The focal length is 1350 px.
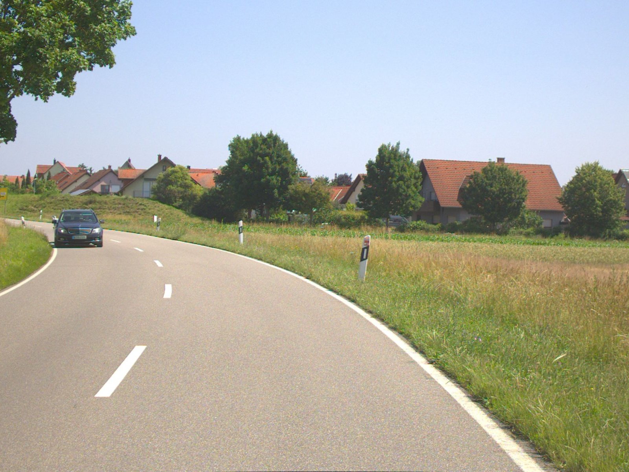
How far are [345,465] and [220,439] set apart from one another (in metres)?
1.21

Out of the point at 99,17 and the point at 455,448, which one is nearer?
the point at 455,448

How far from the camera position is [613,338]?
561 inches

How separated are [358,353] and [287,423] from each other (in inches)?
182

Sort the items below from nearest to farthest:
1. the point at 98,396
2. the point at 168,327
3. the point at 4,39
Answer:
the point at 98,396 → the point at 168,327 → the point at 4,39

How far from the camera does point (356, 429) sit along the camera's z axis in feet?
31.0

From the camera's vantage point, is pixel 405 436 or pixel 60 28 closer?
pixel 405 436

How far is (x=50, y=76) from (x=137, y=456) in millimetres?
29980

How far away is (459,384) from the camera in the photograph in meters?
11.8

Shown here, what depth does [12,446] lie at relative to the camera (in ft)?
28.4

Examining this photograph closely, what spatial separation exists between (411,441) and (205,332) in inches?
314

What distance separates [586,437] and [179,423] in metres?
3.02

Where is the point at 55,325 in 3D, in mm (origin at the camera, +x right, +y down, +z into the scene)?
(-3366, 1150, 17507)

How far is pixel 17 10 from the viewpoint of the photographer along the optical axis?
40.1 metres

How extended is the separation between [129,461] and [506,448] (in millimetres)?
2403

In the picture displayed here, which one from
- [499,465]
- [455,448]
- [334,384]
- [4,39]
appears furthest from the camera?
[4,39]

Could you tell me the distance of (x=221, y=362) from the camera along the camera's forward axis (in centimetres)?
1348

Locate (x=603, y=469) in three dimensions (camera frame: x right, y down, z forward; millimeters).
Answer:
(1550, 1246, 7234)

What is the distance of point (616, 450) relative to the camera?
7.50m

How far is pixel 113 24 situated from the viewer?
39300 mm

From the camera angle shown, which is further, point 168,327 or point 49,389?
point 168,327

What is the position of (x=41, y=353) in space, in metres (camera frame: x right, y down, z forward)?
(-2.85, 1.23, 14.11)

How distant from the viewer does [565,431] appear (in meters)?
8.21
